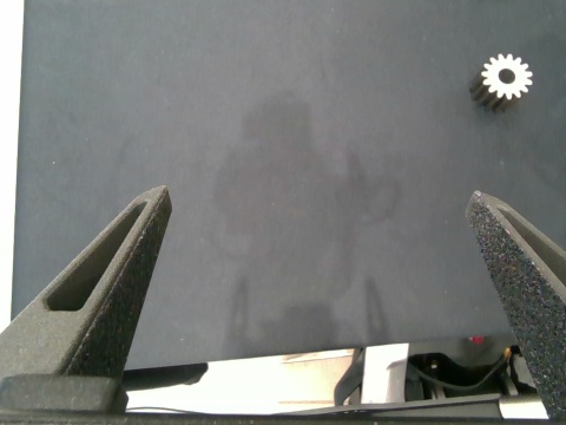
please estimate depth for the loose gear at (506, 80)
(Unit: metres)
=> 0.335 metres
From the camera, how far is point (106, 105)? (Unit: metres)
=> 0.365 metres
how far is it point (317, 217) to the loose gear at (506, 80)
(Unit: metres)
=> 0.208 metres
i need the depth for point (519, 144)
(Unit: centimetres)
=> 33.7 centimetres
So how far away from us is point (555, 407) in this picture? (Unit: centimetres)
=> 8.3 centimetres
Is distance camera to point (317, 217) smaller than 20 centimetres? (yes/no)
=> no
